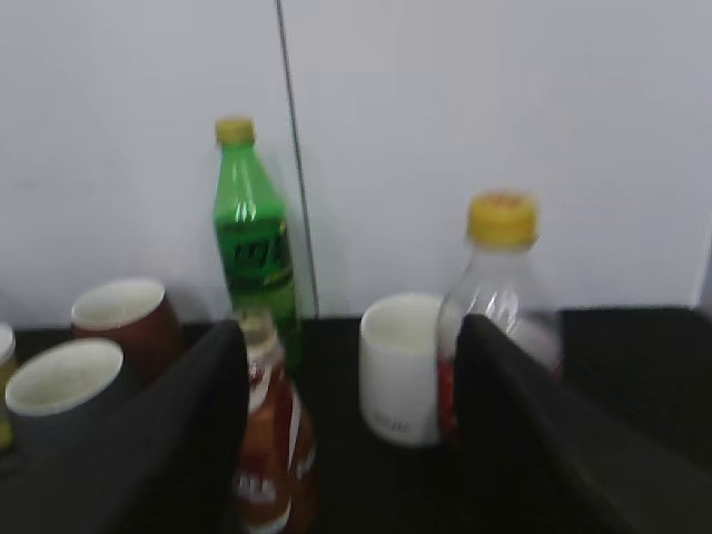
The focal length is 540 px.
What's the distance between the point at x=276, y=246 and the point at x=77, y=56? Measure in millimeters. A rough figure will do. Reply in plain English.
230 millimeters or so.
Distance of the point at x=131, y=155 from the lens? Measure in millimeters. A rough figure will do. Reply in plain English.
Looks like 498 millimeters.
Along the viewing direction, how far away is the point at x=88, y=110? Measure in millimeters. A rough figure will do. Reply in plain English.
It's about 479 millimeters away.
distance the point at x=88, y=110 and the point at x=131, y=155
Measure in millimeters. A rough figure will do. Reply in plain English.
Somewhere around 50 millimeters.
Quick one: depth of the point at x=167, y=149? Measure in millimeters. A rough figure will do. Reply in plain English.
Its depth is about 493 millimeters.
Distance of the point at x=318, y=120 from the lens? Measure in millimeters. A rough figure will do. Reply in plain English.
477 millimeters or so.
